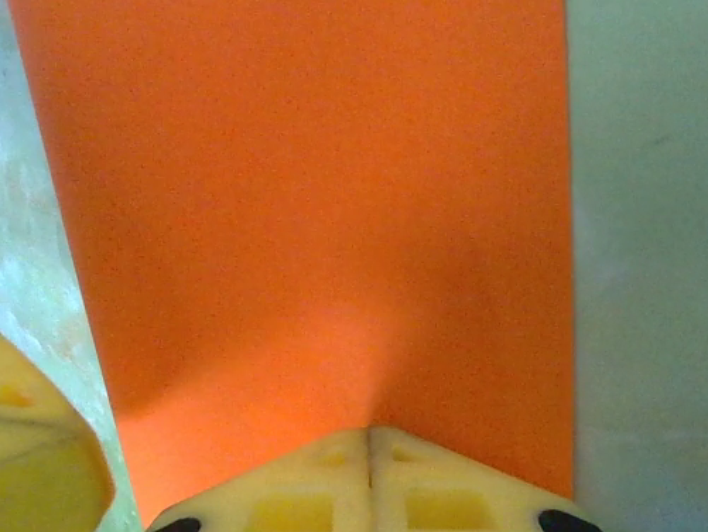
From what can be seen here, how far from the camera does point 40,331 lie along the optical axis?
0.693 feet

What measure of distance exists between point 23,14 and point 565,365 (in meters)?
0.141

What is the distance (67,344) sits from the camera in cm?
19.5

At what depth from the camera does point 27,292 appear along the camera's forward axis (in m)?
0.209

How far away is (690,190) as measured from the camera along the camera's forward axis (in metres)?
0.053

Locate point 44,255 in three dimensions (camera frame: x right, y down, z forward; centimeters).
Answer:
(-10.4, -0.4, 18.5)

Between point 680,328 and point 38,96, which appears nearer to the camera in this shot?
point 680,328

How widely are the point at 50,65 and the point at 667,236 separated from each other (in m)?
0.133

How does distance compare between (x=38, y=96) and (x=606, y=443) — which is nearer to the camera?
(x=606, y=443)

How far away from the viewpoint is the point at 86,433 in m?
0.080

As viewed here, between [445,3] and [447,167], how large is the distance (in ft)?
0.064

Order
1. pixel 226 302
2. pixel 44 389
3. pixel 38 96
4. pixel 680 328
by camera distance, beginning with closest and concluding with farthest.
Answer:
pixel 680 328 < pixel 44 389 < pixel 226 302 < pixel 38 96

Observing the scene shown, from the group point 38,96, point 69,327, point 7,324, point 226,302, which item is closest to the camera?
point 226,302

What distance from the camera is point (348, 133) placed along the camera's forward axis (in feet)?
0.255

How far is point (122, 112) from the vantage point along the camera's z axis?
0.372 feet

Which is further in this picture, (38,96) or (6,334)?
(6,334)

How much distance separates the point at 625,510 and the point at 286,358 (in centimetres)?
5.9

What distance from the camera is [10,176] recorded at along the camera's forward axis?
0.607 feet

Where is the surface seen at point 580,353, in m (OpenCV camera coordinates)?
(0.027, 0.010, 0.066)

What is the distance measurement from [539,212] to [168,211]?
0.078 m

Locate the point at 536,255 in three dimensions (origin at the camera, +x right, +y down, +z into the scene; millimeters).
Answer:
(22, -1, 65)

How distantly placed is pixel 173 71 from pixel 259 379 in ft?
0.201

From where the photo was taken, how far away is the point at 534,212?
0.064m
